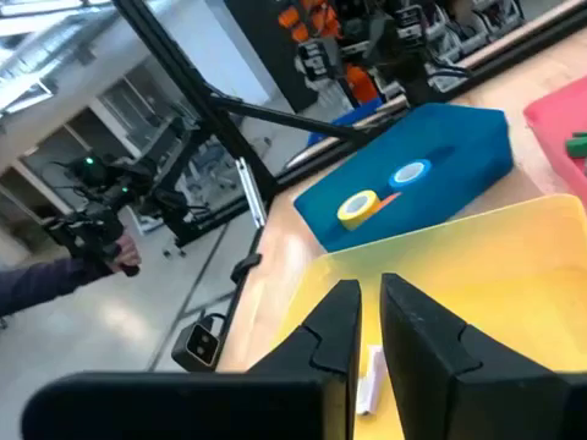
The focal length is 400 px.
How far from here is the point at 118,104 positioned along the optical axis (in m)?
4.437

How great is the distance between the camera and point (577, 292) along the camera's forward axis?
28.3cm

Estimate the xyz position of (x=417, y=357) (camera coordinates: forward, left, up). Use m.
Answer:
(0.071, -0.023, -0.025)

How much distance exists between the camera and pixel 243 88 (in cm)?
459.3

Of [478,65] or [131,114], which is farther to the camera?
[131,114]

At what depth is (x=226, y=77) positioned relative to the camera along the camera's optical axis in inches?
179.09

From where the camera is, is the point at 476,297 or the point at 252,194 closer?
the point at 476,297

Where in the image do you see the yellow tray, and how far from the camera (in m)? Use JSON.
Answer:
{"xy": [488, 293], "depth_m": 0.335}

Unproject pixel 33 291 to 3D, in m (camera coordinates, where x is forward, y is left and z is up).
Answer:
(0.701, 0.432, -0.120)

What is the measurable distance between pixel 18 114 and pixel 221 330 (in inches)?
187.65

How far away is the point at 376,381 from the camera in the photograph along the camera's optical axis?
328 millimetres

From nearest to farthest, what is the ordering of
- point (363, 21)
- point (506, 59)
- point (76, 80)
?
point (363, 21)
point (506, 59)
point (76, 80)

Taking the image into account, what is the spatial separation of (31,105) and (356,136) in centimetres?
460.6

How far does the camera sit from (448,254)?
0.349m

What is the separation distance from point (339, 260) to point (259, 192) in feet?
1.517

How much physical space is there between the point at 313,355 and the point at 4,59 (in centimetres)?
498.2

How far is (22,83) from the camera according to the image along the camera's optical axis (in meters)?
4.123

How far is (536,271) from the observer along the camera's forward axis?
1.043 ft
